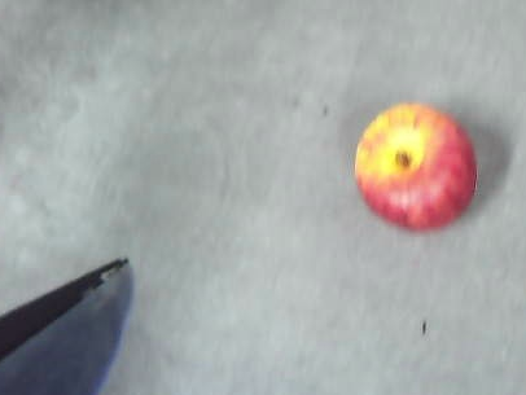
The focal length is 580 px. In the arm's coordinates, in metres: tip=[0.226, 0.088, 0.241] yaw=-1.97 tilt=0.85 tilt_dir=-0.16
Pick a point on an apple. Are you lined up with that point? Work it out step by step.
Apple: pixel (416, 170)
Spot straight below the gripper: (446, 377)
Offset right in the image ≈ -0.004 m
Offset up in the image ≈ 0.102 m
Image right, in the arm's axes = (cos(yaw), sin(yaw)) = (cos(-1.97), sin(-1.97)) = (-0.389, -0.921)
Image up, in the arm's axes = (-sin(yaw), cos(yaw)) = (0.921, -0.389)
Move = offset right * image right + offset up * image up = -0.004 * (-0.389, -0.921) + 0.102 * (0.921, -0.389) = (0.095, -0.036) m
Goal = tip + move = (0.226, 0.088) + (0.095, -0.036) = (0.321, 0.052) m
Distance to move = sqrt(0.095^2 + (-0.036)^2) = 0.102 m
Lined up (within 0.02 m)? 0.102 >= 0.02, so no
